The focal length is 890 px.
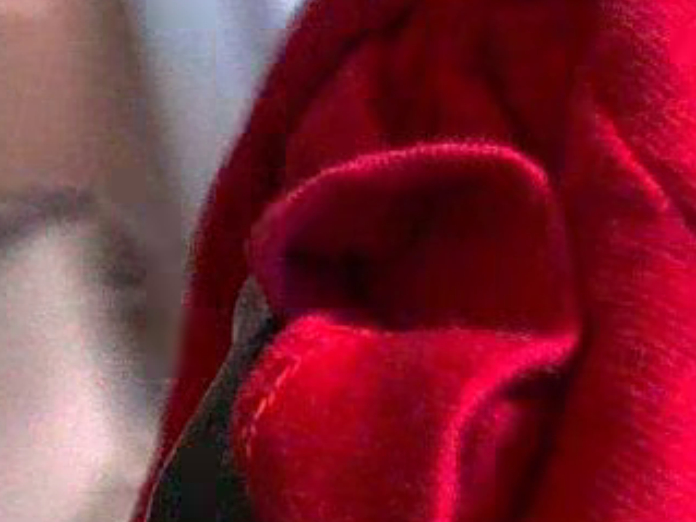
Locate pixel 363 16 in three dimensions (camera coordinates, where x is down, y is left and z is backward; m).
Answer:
(-0.025, -0.002, -0.091)

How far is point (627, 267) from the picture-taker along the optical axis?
5.7cm

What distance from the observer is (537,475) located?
0.183 feet

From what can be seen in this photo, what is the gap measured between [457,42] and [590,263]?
0.031 m

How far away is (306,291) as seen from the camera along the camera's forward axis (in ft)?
0.238

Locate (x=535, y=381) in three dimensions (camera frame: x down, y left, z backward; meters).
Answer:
(0.007, -0.012, -0.057)

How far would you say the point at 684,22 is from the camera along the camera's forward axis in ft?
0.202

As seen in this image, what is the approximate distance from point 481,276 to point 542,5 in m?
0.027

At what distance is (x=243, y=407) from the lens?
0.200 ft

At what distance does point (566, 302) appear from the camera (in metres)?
0.058

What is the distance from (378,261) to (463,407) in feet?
0.070

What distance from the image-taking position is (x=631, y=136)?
5.9 centimetres

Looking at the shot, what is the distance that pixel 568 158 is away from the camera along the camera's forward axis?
62 mm

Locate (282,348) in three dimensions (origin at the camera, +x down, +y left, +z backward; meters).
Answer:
(0.006, 0.005, -0.064)

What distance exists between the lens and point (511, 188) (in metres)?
0.062

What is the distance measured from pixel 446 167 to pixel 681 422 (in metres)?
0.023
